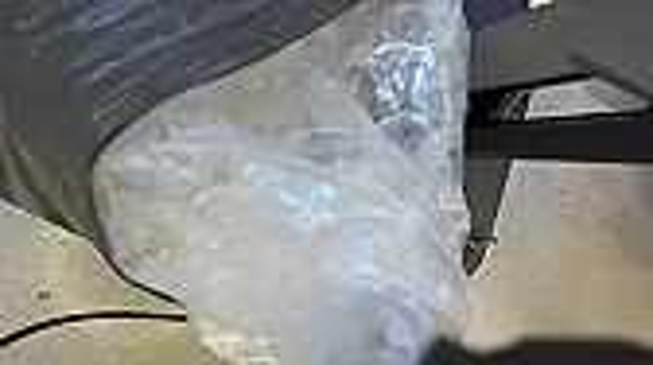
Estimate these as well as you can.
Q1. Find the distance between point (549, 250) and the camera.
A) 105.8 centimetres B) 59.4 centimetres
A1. A

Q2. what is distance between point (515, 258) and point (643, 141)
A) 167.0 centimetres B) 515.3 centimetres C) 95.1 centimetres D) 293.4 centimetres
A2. C

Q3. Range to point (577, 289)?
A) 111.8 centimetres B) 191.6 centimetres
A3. A

